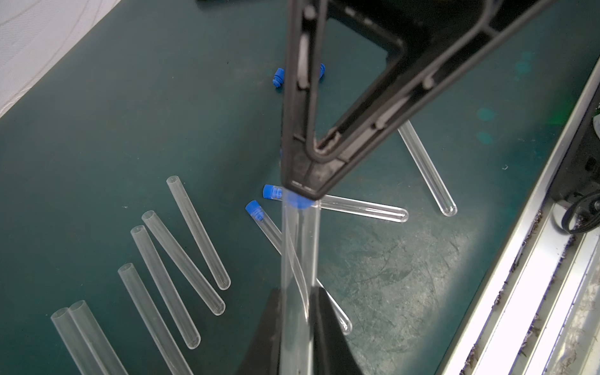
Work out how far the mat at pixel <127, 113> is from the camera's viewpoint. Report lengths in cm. approximately 32.3 centimetres
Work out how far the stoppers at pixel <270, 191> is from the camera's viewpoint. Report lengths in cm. approximately 25.3 centimetres
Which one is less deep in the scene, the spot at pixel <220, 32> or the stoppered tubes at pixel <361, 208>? the stoppered tubes at pixel <361, 208>
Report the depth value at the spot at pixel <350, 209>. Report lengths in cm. approximately 24.0 centimetres
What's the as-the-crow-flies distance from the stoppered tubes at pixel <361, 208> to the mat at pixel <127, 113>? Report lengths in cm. approximately 36.6 centimetres
